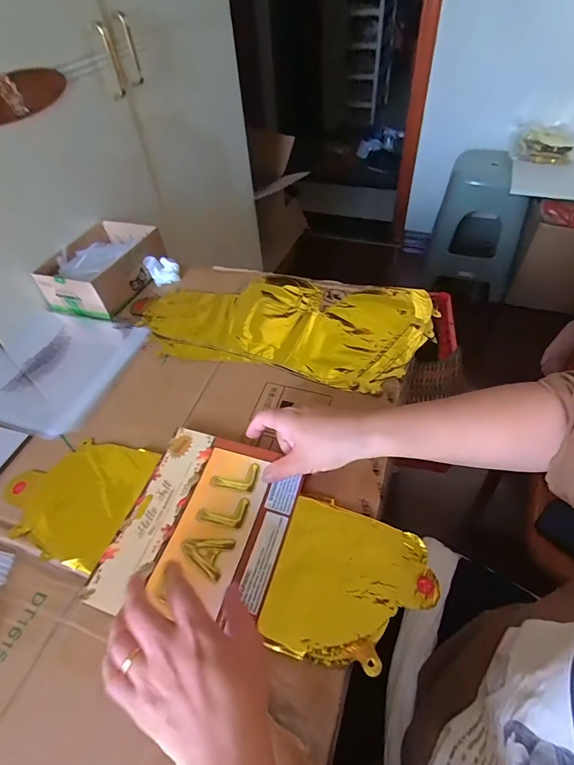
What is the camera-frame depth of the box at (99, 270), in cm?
67.6
